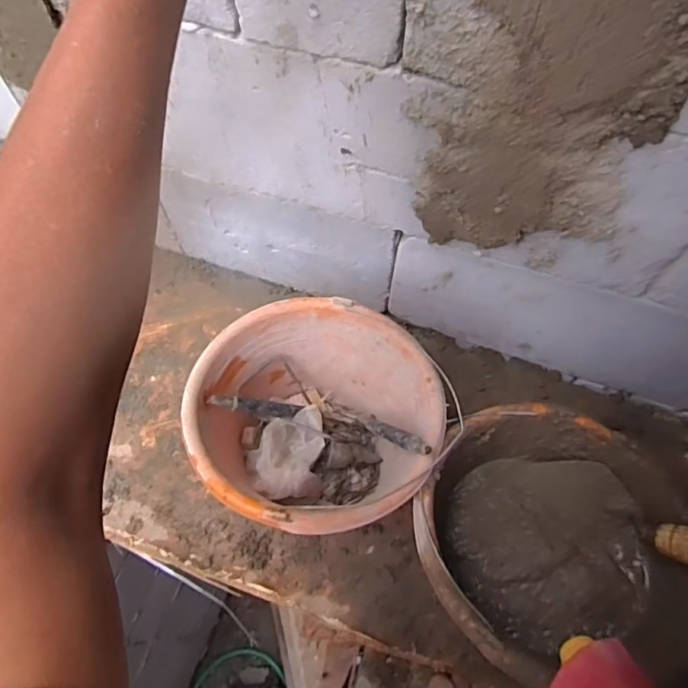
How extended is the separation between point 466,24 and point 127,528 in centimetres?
61.8

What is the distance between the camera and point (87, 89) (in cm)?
19.3

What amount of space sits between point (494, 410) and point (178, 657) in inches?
56.83

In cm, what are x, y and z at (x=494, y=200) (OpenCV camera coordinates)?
(14.0, -13.3, 51.9)

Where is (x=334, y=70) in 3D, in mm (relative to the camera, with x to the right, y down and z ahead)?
(-8, -232, 465)

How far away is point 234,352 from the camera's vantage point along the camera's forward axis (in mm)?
602

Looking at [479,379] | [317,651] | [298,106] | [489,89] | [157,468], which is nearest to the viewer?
[489,89]

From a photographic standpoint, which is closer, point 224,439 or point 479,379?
point 224,439

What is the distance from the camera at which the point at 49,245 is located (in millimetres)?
188

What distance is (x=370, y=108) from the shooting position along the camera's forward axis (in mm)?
485

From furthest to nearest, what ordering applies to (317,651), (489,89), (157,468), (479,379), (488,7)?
(317,651) > (479,379) > (157,468) > (489,89) > (488,7)

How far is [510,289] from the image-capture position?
0.643 m

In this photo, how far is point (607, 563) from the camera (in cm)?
56.1

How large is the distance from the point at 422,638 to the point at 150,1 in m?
0.655

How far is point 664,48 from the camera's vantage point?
36.0 cm

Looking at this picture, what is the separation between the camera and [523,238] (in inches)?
22.08

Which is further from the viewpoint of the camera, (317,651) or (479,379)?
(317,651)

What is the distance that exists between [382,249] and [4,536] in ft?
1.789

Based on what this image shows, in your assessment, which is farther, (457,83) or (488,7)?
(457,83)

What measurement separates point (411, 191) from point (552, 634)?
45.2 cm

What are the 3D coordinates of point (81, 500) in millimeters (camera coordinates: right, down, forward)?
(-97, 58, 201)

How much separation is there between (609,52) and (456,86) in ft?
0.357

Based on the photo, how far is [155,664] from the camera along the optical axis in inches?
54.27
